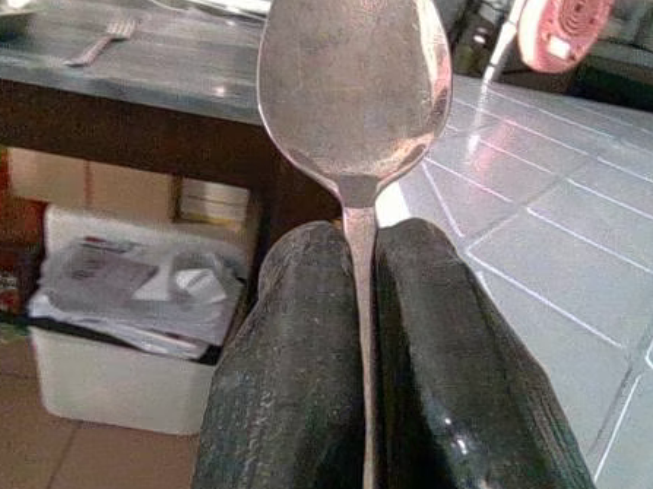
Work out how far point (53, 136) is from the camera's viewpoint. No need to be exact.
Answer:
Roughly 563 mm
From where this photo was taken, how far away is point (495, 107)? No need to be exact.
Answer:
Roughly 687 mm
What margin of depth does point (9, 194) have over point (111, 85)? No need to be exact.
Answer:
Roughly 582 mm
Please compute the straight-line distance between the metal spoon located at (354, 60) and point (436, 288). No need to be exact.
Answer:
Roughly 62 mm
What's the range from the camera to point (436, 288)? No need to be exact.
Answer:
Roughly 76 mm
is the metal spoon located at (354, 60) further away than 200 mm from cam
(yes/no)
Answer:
No
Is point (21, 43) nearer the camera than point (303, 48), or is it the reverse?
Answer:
Point (303, 48)
